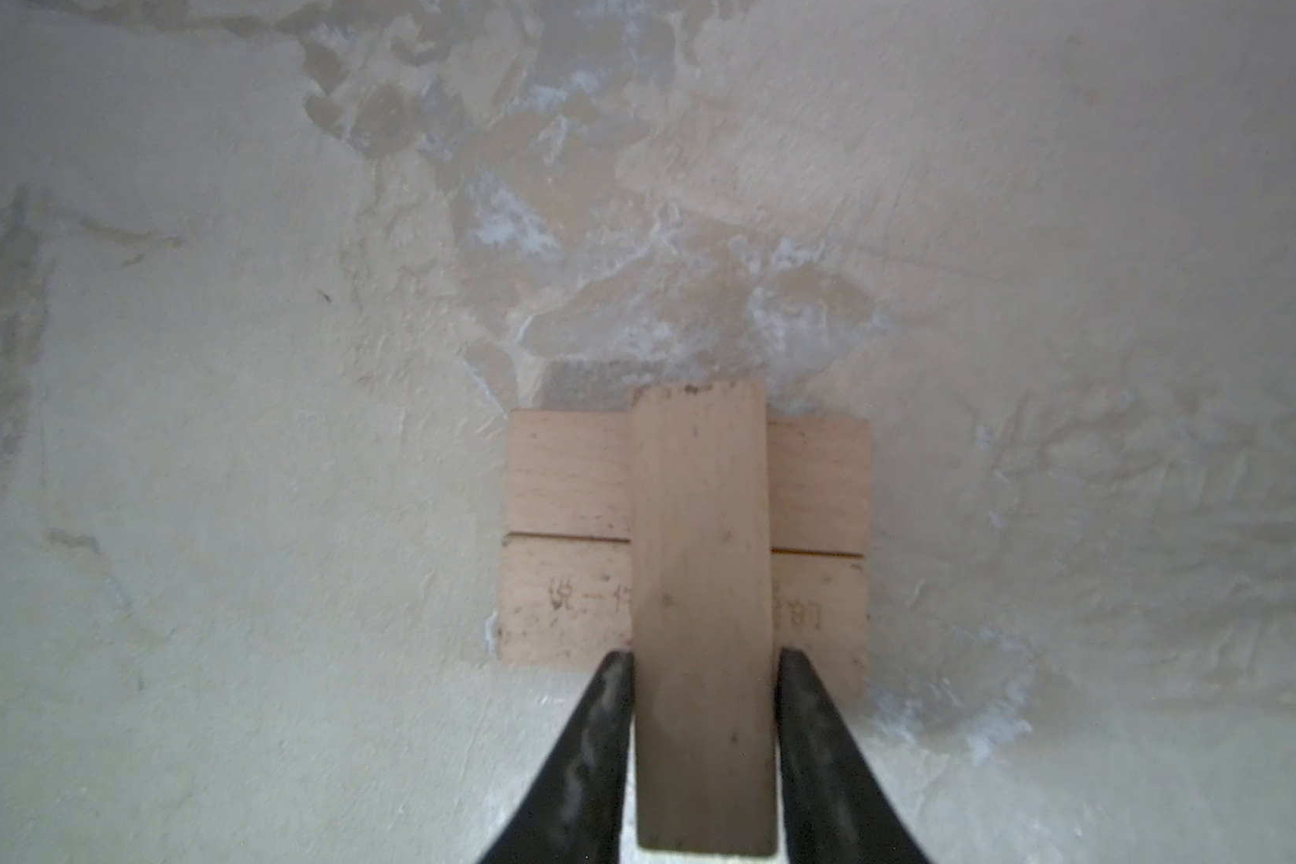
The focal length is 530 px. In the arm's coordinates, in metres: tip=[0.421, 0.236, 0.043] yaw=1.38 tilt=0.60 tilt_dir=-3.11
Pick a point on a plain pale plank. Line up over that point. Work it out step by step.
Plain pale plank: at (701, 527)
Where the gripper would land: (699, 689)
Error right in the picture ≈ 0.002 m
Error up in the picture ≈ 0.028 m
Picture right, in the arm's axes = (cos(yaw), sin(yaw)) = (cos(1.38), sin(1.38)) = (0.190, 0.982)
Picture up, in the arm's axes = (-sin(yaw), cos(yaw)) = (-0.982, 0.190)
Move = error right × picture right + error up × picture up = 0.002 × (0.190, 0.982) + 0.028 × (-0.982, 0.190) = (-0.027, 0.007) m
Goal = tip + move = (0.421, 0.236) + (-0.027, 0.007) = (0.394, 0.243) m
Length of the move = √((-0.027)² + 0.007²) = 0.028 m
Lined up already (within 0.02 m)? 0.028 ≥ 0.02, so no
